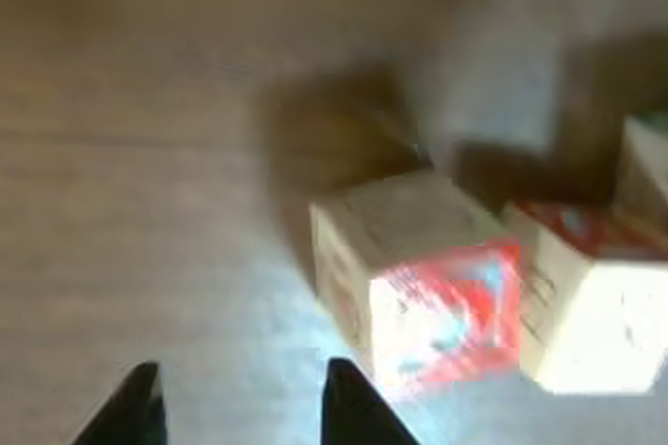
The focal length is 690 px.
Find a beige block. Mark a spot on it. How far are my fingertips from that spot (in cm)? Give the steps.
Where the fingertips would meet: pixel (243, 398), depth ≈ 9.5 cm
Beige block: pixel (609, 287), depth ≈ 13.8 cm
Ahead = object depth - fingertip depth = 13.8 - 9.5 = 4.3 cm
Right of the fingertips ≈ 7.3 cm
Down from the fingertips ≈ -0.7 cm
Distance = √(ahead² + right² + down²) = √(4.3² + 7.3² + (-0.7)²) = 8.5 cm
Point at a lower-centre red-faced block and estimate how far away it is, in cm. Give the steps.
Pixel: (414, 248)
Opposite edges: (395, 179), (447, 382)
Apparent size = √((447 - 395)² + (382 - 179)²) = 210 px
Actual size ≈ 4.2 cm
Depth = focal length × actual size / apparent size = 690 × 4.2 / 210 = 13.8 cm
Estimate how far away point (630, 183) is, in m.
0.164
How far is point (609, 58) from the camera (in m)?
0.153
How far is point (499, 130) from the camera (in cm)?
15.3
